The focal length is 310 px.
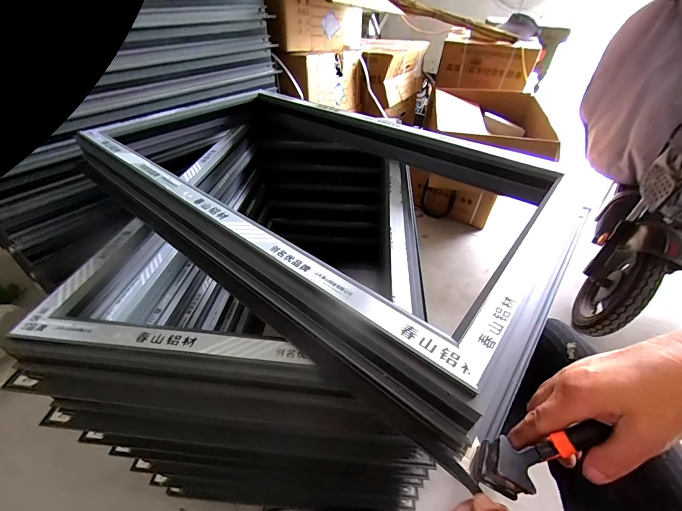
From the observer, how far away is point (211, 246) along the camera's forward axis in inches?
16.91

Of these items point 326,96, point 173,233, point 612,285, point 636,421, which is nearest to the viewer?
point 636,421

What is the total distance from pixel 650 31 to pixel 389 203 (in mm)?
1080

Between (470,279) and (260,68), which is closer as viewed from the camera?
(260,68)

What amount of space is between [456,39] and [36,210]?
6.825 ft

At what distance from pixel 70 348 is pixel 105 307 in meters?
0.133

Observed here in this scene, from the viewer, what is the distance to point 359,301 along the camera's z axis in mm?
297

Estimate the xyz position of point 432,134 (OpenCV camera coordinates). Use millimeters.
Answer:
(187, -247, 630)

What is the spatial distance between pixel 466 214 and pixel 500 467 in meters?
1.519

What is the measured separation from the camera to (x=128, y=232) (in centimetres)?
50.8

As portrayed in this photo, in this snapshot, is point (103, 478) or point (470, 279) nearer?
point (103, 478)

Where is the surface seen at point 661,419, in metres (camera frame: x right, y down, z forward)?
(0.223, 0.115, 0.215)

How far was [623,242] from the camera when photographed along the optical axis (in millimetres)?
996

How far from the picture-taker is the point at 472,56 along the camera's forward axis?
1710mm

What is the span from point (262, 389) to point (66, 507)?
0.788 meters

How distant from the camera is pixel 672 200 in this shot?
0.725 metres

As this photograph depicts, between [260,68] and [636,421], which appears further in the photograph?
[260,68]

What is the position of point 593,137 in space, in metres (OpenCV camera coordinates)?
(0.977, -0.456, 1.195)

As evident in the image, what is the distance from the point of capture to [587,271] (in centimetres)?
105.3

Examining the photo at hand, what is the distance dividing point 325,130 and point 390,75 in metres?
0.901

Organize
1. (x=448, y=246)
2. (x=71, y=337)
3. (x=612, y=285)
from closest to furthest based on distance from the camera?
(x=71, y=337) → (x=612, y=285) → (x=448, y=246)

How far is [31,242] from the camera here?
736 millimetres

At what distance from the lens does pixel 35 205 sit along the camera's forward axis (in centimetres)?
71.1
